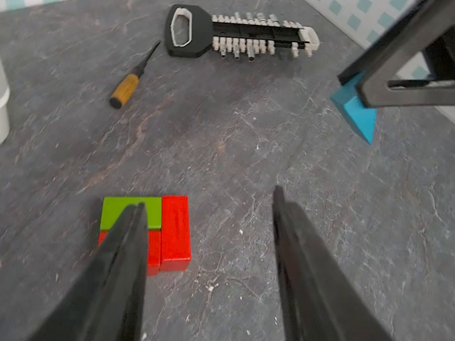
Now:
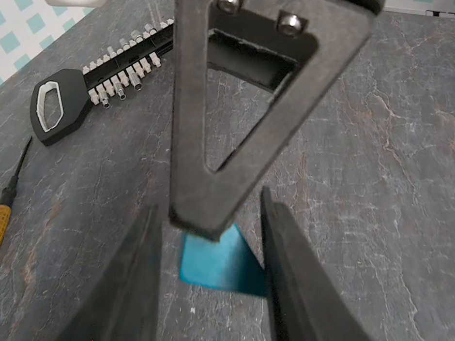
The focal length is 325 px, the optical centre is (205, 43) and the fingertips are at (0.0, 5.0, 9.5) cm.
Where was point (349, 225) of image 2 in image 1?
[368, 261]
